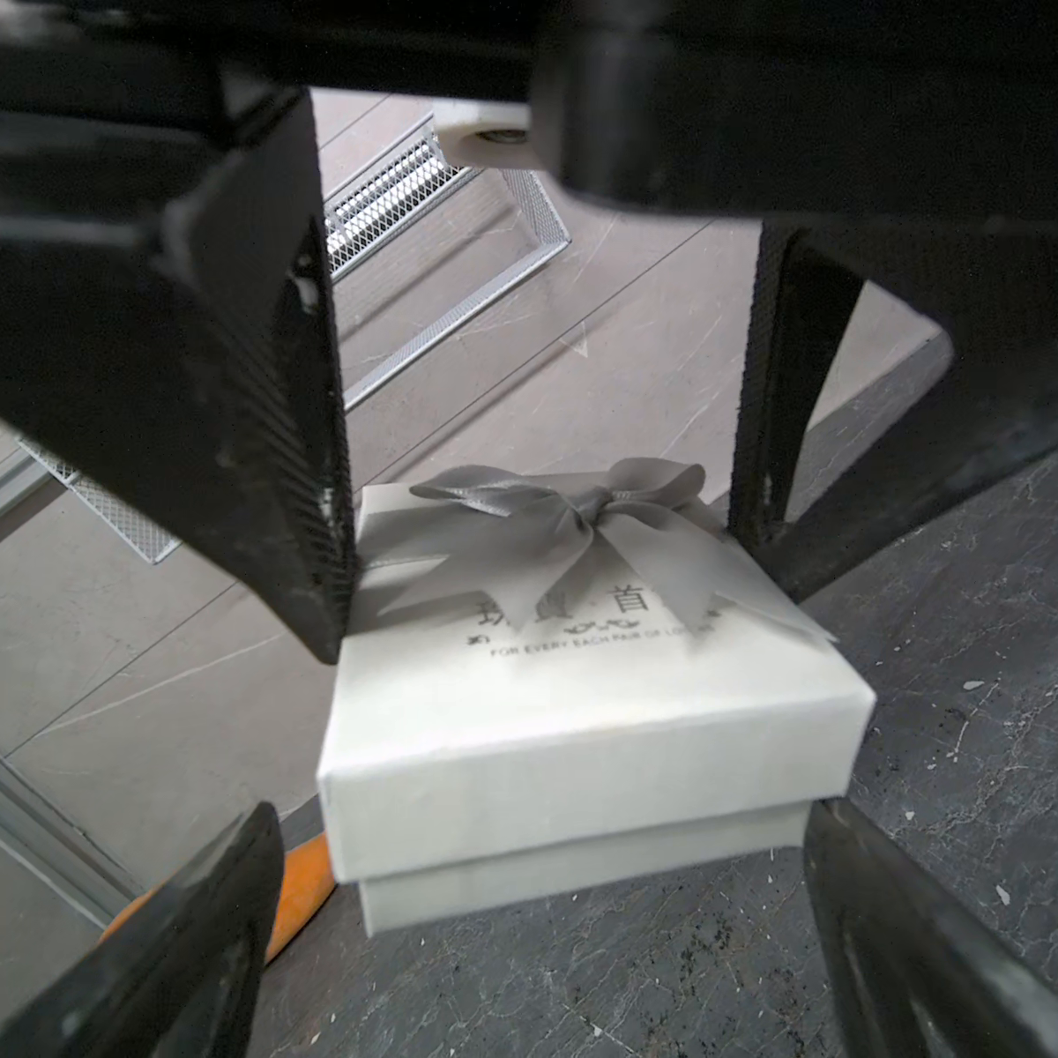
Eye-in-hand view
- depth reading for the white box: 7.7 cm
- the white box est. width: 7.2 cm
